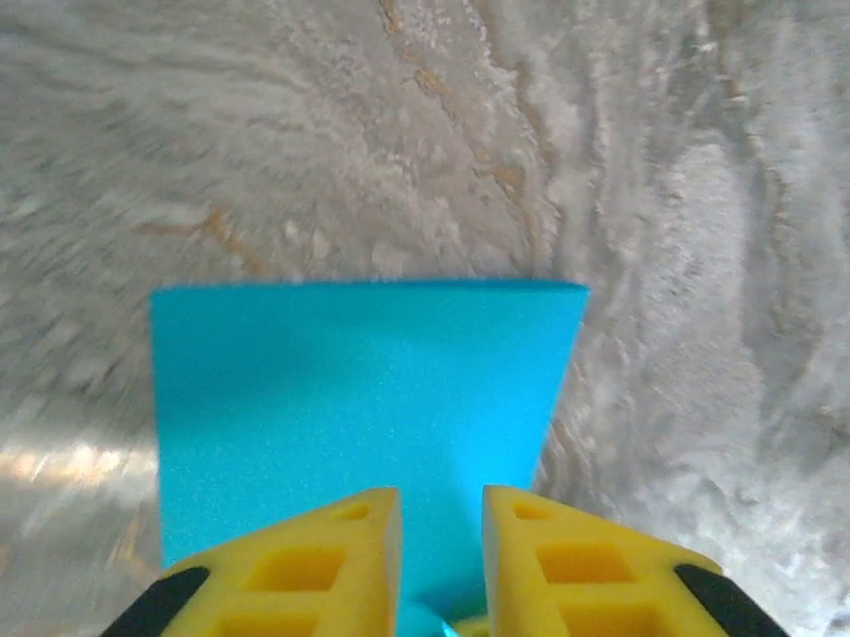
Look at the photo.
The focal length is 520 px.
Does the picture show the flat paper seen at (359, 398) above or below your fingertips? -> In the picture, the flat paper seen at (359, 398) is above the fingertips.
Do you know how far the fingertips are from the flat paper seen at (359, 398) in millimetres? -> The distance separating the flat paper seen at (359, 398) from the fingertips is 33 millimetres.
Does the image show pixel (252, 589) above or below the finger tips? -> Pixel (252, 589) appears below the finger tips in the image.
